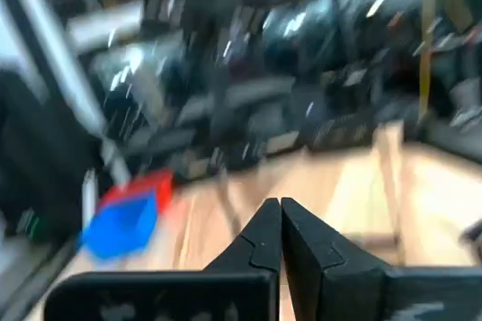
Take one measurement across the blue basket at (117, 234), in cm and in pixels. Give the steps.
Physical size ≈ 13.9 cm
Opposite edges: (83, 242), (156, 216)
Apparent size = √((156 - 83)² + (242 - 216)²) = 77 px
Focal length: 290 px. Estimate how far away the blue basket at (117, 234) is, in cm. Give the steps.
Distance from the camera = focal length × physical size / apparent size = 290 × 13.9 / 77 = 52.4 cm
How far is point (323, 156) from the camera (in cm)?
58.6
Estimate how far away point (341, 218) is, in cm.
36.8
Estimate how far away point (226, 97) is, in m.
0.77
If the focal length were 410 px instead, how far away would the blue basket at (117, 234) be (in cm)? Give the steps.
Distance from the camera = focal length × physical size / apparent size = 410 × 13.9 / 77 = 74.0 cm
